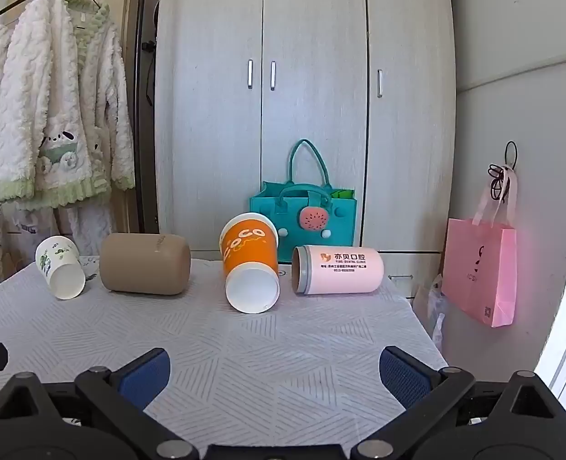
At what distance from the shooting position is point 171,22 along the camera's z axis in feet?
3.107

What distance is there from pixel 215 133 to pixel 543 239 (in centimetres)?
99.2

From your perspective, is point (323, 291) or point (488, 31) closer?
point (323, 291)

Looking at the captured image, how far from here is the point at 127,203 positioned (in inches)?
47.61

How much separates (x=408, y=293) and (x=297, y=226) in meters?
0.603

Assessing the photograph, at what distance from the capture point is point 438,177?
3.755 ft

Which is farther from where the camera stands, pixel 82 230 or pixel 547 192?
pixel 82 230

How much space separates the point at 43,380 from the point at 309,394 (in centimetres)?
23.2

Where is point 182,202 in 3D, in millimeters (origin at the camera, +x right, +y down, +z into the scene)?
(-334, -96, 1102)

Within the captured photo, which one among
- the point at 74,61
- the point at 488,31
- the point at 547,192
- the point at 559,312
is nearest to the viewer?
the point at 559,312

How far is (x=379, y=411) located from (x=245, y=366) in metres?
0.121

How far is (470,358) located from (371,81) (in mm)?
966

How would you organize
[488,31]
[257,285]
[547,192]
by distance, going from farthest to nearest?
[488,31], [547,192], [257,285]

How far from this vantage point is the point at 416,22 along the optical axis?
995 mm

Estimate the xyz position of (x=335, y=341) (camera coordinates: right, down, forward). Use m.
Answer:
(0.053, 0.110, 0.322)

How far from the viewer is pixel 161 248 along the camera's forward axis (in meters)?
0.380

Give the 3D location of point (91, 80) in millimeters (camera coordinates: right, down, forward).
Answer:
(-553, -464, 821)

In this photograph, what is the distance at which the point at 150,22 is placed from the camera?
1.155m

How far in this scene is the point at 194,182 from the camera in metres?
1.090

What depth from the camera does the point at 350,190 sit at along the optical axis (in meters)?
1.130

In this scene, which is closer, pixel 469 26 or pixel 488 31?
pixel 488 31

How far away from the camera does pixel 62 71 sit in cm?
68.2

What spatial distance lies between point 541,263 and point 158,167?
3.785 ft
